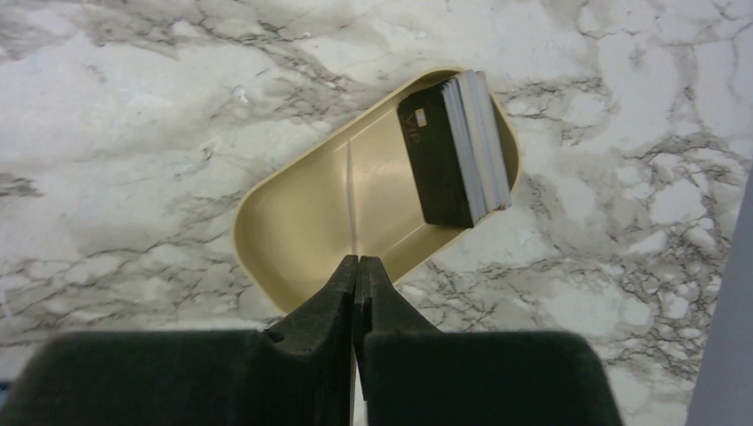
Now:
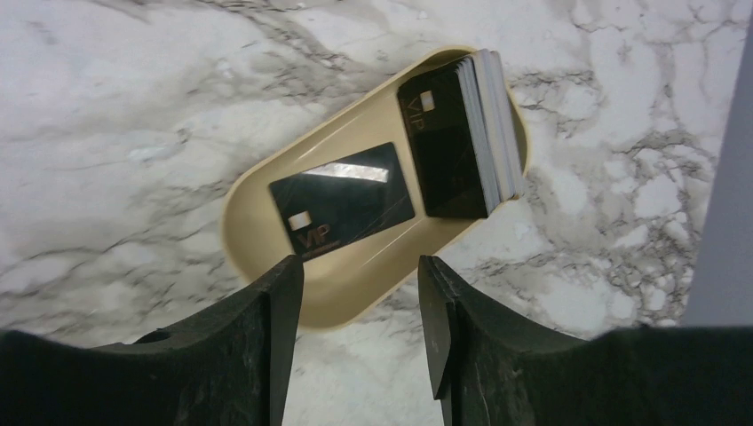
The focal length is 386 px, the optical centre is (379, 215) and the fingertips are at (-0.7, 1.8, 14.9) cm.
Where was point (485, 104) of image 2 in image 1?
[470, 121]
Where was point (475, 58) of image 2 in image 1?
[460, 78]
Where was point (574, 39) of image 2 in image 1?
[580, 47]
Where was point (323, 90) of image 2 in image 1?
[328, 109]
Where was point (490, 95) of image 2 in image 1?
[475, 113]
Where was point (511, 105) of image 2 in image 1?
[499, 120]
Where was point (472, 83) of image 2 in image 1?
[457, 102]
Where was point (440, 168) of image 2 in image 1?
[434, 179]
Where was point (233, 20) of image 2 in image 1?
[247, 52]
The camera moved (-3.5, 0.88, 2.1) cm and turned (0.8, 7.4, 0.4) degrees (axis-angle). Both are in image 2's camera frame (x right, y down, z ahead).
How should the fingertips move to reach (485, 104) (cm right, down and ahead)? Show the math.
Same point in image 1: (470, 121)
Lens distortion: small
With the camera's turn undone = (470, 121) rotated by (-0.8, -7.4, -0.4) degrees = (418, 128)
Disparity in x = 418 - 485 = -67 px
Pixels from centre = 418 - 379 = 39 px
Depth = (focal length * move right - pixels from centre * move ahead) / disparity = (386 * (-3.5) - 39 * 2.1) / (-67) = (-1351 - 81.9) / (-67) = -1432.9 / (-67) = 21.4 cm
Right of the camera = (x - centre x) * depth / focal length = (485 - 379) * 21.4 / 386 = 5.9 cm
Down from the camera = (y - centre y) * depth / focal length = (104 - 215) * 21.4 / 386 = -6.2 cm
From the fingertips = (right, down, depth) - fingertips = (5.9, -6.2, 21.4) - (-0.7, 1.8, 14.9) = (6.6, -8.0, 6.5) cm
Between the fingers? no
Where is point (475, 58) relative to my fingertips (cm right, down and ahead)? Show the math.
Same point in image 1: (460, 78)
Lens distortion: small
With the camera's turn undone = (460, 78) rotated by (-0.8, -7.4, -0.4) degrees = (408, 86)
Disparity in x = 408 - 475 = -67 px
Pixels from centre = 408 - 379 = 29 px
Depth = (focal length * move right - pixels from centre * move ahead) / disparity = (386 * (-3.5) - 29 * 2.1) / (-67) = (-1351 - 60.9) / (-67) = -1411.9 / (-67) = 21.1 cm
Right of the camera = (x - centre x) * depth / focal length = (475 - 379) * 21.1 / 386 = 5.2 cm
Down from the camera = (y - centre y) * depth / focal length = (58 - 215) * 21.1 / 386 = -8.6 cm
From the fingertips = (right, down, depth) - fingertips = (5.2, -8.6, 21.1) - (-0.7, 1.8, 14.9) = (5.9, -10.4, 6.2) cm
Between the fingers? no
